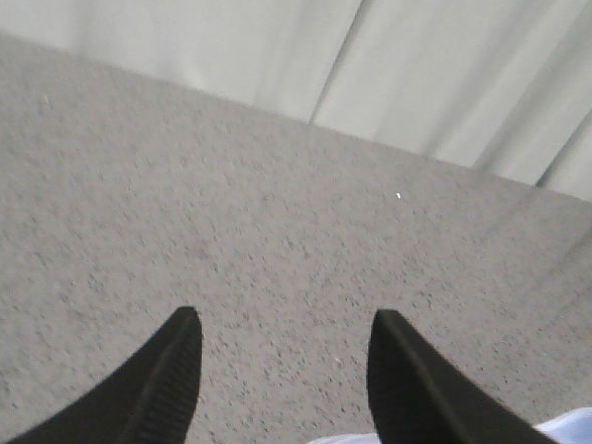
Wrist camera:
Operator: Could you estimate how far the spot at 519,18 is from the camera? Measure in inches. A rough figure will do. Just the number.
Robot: 22
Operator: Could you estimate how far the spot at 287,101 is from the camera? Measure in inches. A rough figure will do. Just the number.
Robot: 22
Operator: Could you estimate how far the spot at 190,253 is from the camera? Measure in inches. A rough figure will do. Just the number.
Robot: 14
